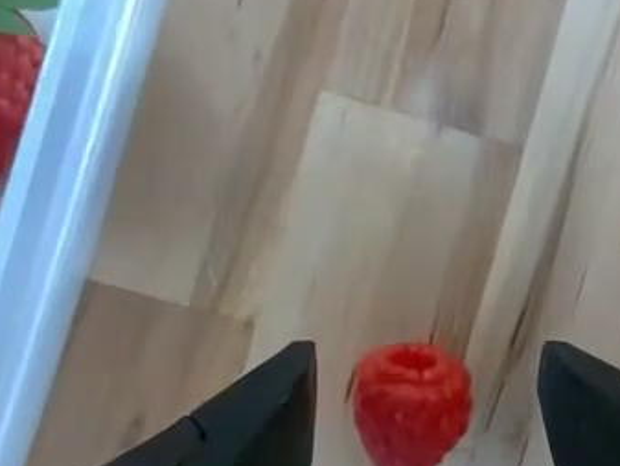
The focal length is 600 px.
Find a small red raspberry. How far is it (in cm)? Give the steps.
Position in the image: (409, 413)
Edge pixels: (354, 415), (470, 415)
Span in pixels = 470 − 354 = 116 px
Real span ≈ 2.2 cm
Distance = focal length × real span / span in pixels = 600 × 2.2 / 116 = 11.4 cm
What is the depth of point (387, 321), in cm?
12.5
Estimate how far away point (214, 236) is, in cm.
12.2
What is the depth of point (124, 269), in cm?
12.2
